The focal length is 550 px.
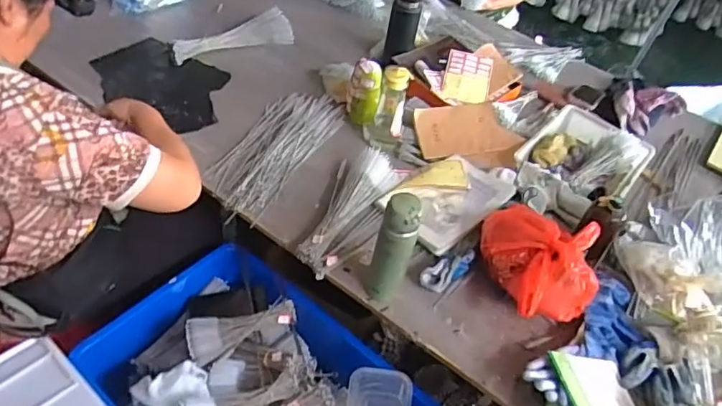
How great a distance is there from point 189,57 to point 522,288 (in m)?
0.942

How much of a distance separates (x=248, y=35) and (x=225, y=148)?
373 millimetres

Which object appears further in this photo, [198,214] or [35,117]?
[198,214]

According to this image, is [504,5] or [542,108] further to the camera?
[504,5]

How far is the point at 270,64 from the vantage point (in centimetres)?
138.4

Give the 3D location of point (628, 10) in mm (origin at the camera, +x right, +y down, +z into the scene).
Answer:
(1148, -827, 2382)

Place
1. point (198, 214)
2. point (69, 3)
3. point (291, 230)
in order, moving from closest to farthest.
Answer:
point (69, 3)
point (291, 230)
point (198, 214)

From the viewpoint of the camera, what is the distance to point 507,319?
0.994 metres

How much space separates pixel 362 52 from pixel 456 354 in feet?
2.832

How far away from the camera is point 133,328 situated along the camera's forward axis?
3.556ft

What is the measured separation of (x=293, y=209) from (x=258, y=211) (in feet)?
0.225

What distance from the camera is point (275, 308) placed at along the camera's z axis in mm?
1068

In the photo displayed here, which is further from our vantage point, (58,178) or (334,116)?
(334,116)

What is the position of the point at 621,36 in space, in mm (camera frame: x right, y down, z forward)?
(1118, -715, 2378)

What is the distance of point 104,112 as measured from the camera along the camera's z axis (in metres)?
1.106

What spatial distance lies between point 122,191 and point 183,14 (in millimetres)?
814

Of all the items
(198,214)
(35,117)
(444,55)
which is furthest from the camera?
(444,55)

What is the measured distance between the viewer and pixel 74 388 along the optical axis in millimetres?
891

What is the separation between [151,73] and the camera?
1284 mm

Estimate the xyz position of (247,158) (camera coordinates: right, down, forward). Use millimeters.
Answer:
(-235, -92, 1156)

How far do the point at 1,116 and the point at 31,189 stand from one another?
115 millimetres

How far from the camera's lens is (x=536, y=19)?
8.199 feet

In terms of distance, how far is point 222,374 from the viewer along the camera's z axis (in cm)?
100.8
